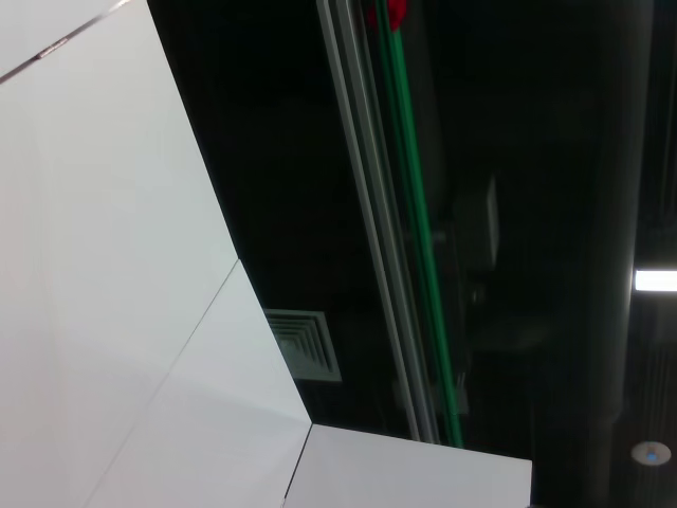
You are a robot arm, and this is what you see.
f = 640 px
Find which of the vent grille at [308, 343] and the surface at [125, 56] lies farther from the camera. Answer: vent grille at [308, 343]
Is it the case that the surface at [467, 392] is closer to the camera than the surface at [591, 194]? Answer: no
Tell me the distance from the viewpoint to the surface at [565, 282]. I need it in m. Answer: 2.84
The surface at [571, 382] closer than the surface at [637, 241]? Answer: no
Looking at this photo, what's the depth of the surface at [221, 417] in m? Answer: 0.93
